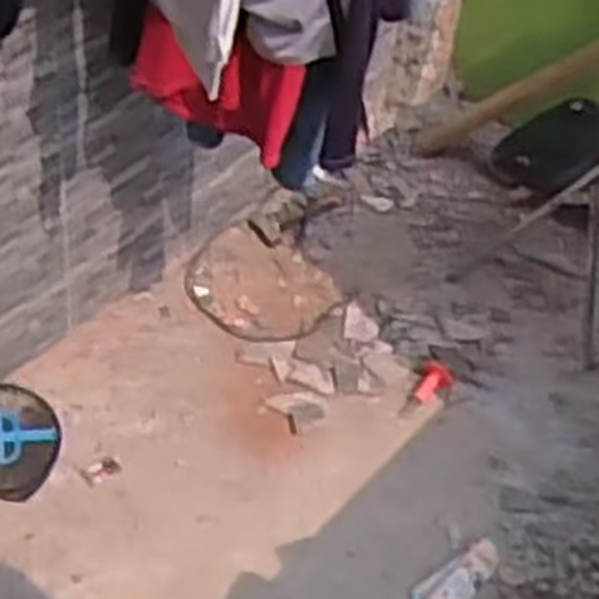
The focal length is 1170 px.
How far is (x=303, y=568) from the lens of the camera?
241.2 centimetres

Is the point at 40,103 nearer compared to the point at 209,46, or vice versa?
the point at 209,46

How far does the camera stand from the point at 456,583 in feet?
7.98

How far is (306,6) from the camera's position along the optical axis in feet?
6.05

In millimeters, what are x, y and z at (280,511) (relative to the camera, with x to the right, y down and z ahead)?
(-40, 453, 2509)

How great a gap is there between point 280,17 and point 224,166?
1.04 metres

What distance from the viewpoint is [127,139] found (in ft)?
8.06

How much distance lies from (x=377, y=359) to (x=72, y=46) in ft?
3.58

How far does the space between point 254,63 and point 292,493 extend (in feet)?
3.25

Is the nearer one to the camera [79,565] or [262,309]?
[79,565]

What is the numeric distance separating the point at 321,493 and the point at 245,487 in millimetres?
165

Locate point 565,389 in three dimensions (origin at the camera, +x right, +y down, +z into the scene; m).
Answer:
(0.621, 0.212, 2.823)

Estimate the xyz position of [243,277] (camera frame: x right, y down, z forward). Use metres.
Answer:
(-0.140, -0.054, 2.928)

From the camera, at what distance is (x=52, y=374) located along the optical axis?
2634 mm

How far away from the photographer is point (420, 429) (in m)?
2.72

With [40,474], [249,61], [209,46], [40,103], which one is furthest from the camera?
[40,474]

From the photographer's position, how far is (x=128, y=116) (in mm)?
2422

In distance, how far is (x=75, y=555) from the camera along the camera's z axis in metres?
2.36

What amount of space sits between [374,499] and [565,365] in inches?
25.03

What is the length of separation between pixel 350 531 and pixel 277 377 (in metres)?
0.44

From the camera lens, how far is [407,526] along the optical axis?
250.2cm

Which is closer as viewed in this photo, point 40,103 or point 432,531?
point 40,103

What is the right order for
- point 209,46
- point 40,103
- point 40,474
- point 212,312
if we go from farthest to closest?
point 212,312 > point 40,474 > point 40,103 > point 209,46
